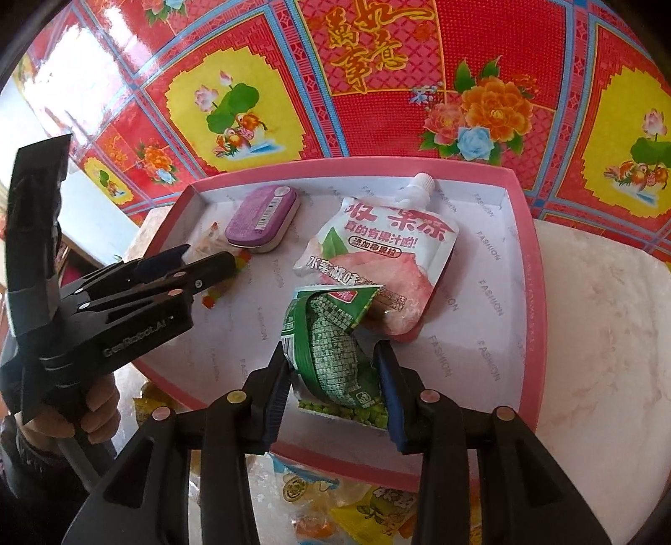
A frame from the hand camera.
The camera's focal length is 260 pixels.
The scene depth at point [183, 388] is 0.147 m.
Point [516, 239] has a depth from the camera of 0.121 m.
Measured from the camera, the farther of point [526, 354] and point [433, 356] is point [433, 356].
Of point [284, 225] and point [425, 379], the one nearer the lens is point [425, 379].
As the crow flies, point [284, 225] to point [425, 379] is 0.136 m.
Relative to the camera, point [222, 393] sits at a depth of 0.139 m.
